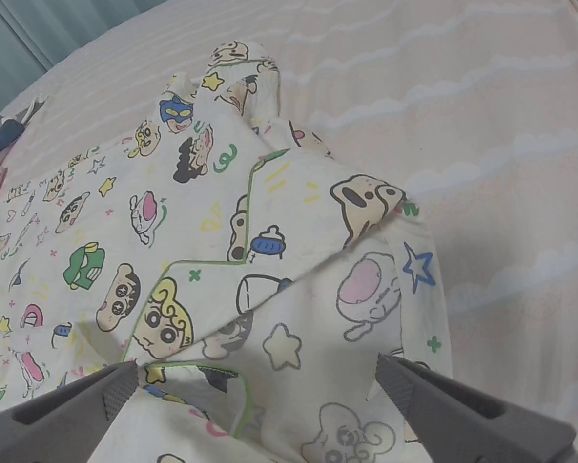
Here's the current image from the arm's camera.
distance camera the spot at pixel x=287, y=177 The depth is 0.143 m.
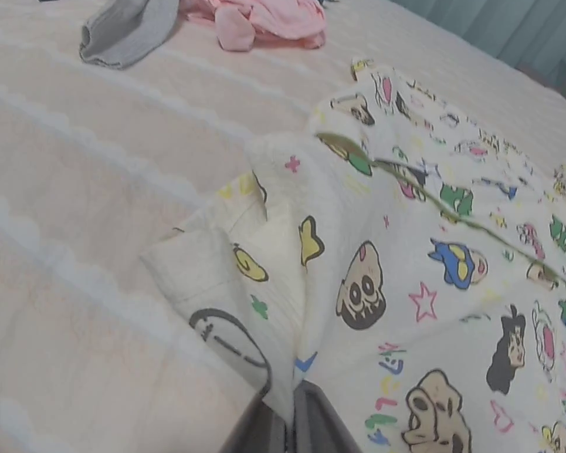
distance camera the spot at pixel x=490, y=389 The depth is 0.135 m.
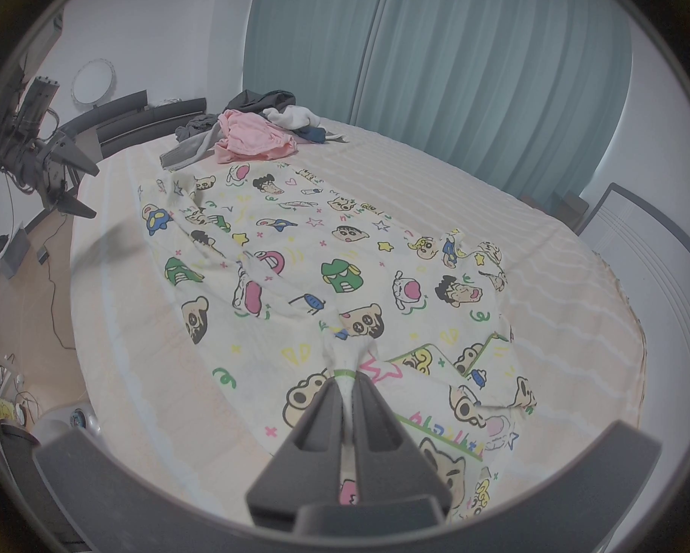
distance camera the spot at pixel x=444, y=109 The depth is 0.946 m.
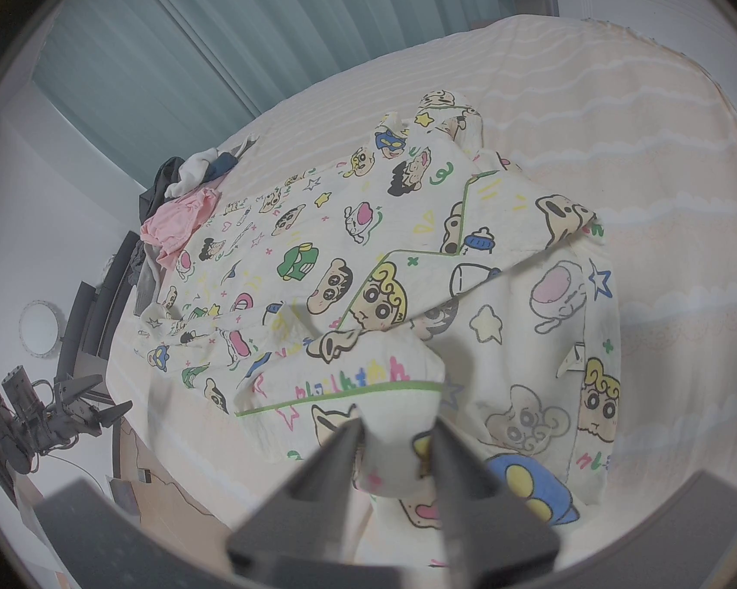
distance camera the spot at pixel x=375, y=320 The depth is 0.141 m.
